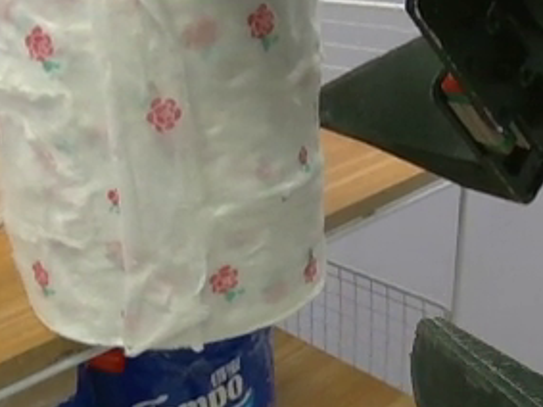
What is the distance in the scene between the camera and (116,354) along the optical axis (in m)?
0.34

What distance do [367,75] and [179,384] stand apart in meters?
0.17

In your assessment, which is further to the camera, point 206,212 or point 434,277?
point 434,277

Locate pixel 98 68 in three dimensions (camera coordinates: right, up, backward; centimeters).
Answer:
(-4.5, 3.5, -19.4)

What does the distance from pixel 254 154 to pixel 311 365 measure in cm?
30.1

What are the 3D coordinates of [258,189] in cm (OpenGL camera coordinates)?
(-0.4, 0.4, -22.0)

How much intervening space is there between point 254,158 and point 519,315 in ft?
1.71

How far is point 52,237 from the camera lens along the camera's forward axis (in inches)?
8.75

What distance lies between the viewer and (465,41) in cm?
17.7

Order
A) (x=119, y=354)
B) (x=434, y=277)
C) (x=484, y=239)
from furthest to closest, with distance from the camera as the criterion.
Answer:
(x=434, y=277) → (x=484, y=239) → (x=119, y=354)

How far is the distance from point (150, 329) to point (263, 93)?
77 millimetres

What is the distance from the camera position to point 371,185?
351 millimetres

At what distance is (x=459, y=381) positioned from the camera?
12.7 cm

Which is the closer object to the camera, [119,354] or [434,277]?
[119,354]

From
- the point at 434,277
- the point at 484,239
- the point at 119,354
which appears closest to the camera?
the point at 119,354

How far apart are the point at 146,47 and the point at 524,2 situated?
9.0 centimetres

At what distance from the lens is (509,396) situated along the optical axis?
0.11m

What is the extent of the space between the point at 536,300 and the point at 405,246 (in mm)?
129

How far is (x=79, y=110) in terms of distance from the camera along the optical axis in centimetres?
20.1

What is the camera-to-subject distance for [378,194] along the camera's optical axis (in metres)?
0.34

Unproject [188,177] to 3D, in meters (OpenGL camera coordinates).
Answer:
(-0.023, 0.007, -0.209)

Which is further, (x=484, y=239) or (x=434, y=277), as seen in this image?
(x=434, y=277)

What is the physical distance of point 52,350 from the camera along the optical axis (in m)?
0.23
